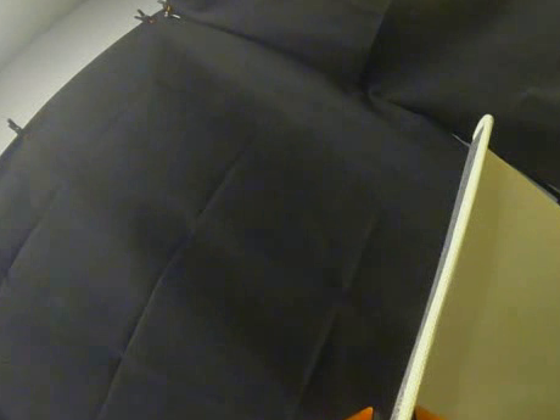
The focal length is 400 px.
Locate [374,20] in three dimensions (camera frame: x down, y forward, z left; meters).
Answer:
(-0.548, 0.875, -0.195)

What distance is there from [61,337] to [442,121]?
3.740ft

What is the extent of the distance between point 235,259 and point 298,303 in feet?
0.56

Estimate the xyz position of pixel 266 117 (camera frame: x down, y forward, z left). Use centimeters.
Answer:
(-27.2, 101.2, 4.5)

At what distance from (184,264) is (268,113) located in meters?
0.48

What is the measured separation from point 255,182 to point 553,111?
734 millimetres

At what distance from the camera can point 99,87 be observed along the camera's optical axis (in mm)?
1075

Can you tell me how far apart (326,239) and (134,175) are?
19.50 inches

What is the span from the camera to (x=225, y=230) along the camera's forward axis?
2.862 ft

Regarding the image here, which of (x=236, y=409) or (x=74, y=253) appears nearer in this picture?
(x=236, y=409)

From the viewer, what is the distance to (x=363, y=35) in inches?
36.89

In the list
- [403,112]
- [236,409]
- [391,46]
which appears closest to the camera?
[236,409]

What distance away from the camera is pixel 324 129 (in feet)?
3.28

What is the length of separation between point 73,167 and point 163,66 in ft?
1.40

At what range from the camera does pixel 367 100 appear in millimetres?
1052

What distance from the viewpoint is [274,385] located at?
2.365 ft

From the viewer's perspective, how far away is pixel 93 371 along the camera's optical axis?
2.360 ft

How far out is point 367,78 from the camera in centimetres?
105.9

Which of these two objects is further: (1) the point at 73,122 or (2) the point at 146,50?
(2) the point at 146,50

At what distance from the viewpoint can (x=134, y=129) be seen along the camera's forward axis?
99.5cm

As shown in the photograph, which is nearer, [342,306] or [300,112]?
[342,306]

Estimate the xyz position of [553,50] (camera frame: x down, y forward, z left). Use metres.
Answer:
(-0.419, 0.643, -0.539)

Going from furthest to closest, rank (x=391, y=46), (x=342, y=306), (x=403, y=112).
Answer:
1. (x=403, y=112)
2. (x=391, y=46)
3. (x=342, y=306)
